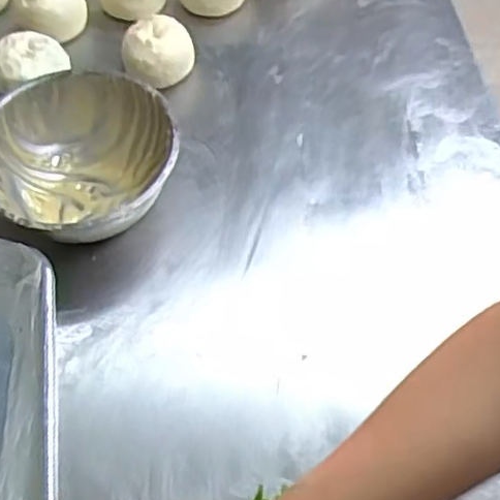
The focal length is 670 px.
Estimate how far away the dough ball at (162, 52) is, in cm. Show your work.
Endpoints: (158, 14), (158, 90)
Real size ~ 7.3 cm
Size in the image = 90 - 14 = 76 px
Depth = focal length * real size / size in the image = 670 * 7.3 / 76 = 64.4 cm
